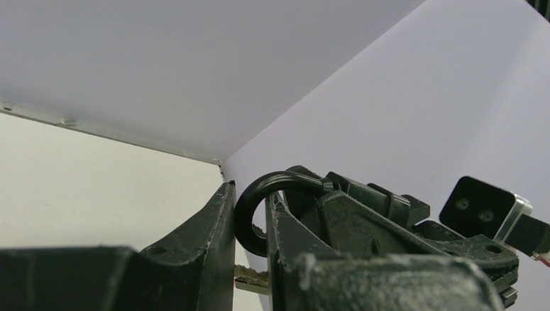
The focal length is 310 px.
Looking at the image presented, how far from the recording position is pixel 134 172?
777mm

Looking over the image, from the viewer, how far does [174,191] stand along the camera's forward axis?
0.845m

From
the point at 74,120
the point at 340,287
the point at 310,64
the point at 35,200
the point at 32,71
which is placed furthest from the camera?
the point at 310,64

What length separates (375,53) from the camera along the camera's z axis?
887mm

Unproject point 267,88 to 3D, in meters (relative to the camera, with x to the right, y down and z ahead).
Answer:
(-0.024, -0.196, 0.902)

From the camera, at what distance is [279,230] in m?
0.090

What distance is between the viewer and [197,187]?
3.034ft

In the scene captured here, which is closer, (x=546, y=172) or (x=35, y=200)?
(x=35, y=200)

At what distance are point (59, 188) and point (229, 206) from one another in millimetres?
655

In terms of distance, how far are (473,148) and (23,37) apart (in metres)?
0.944

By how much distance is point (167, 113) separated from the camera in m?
0.842

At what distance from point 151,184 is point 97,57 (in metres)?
0.332

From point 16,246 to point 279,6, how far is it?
0.693 metres

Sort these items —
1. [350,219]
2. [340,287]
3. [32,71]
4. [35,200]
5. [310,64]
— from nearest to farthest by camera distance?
[340,287], [350,219], [35,200], [32,71], [310,64]

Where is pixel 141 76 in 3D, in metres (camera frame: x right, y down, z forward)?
(-0.315, -0.186, 0.712)

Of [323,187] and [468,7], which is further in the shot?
[468,7]

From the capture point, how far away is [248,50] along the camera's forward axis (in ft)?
2.500

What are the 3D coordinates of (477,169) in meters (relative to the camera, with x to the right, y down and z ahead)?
(0.447, 0.031, 0.685)

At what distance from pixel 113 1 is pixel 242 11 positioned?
0.255m

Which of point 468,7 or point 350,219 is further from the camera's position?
point 468,7

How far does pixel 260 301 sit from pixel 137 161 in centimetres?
51.1

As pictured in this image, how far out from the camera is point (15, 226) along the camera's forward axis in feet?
1.694

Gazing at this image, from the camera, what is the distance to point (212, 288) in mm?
69
